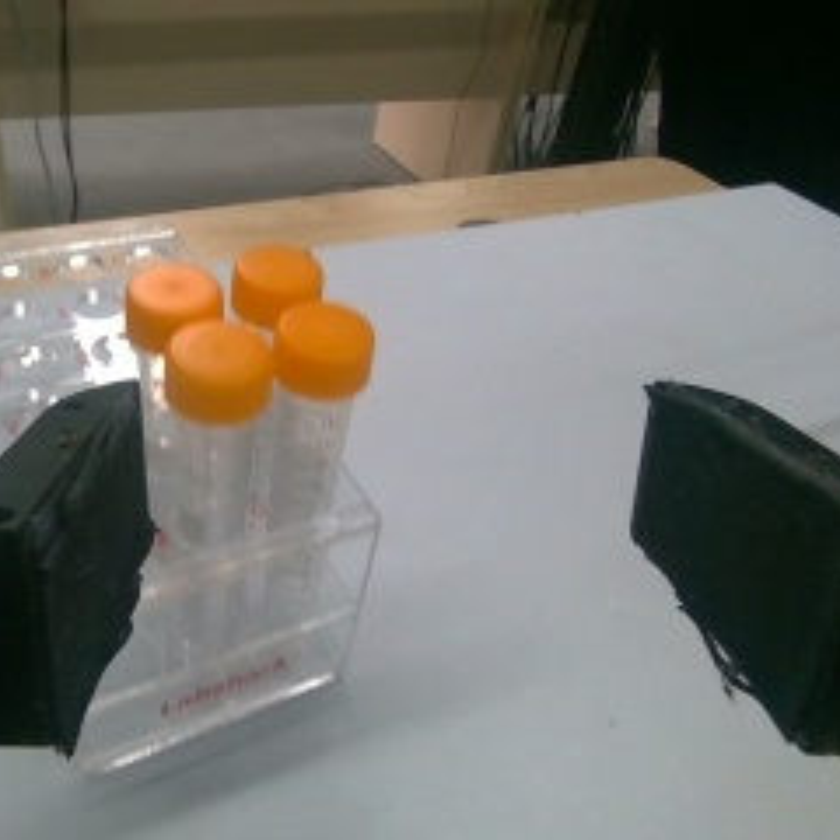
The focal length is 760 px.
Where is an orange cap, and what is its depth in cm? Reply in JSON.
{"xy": [173, 299], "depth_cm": 15.9}
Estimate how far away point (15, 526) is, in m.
0.07
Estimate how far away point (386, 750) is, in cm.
21.5
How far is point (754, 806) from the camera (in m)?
0.21
